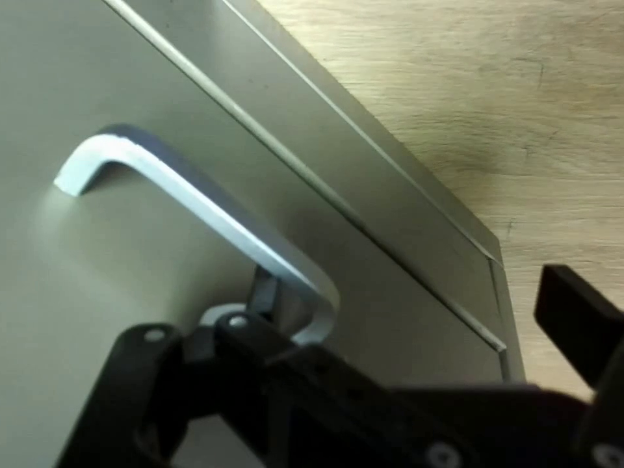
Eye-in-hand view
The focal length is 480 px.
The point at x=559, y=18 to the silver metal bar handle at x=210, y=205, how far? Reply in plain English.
It's about 27.1 centimetres.
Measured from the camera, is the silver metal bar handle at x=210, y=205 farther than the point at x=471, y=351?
No.
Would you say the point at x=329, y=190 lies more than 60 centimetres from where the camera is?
No.
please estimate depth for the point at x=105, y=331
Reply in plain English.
12.7 centimetres, roughly.
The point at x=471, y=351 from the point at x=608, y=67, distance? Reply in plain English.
I'd say 20.3 centimetres.
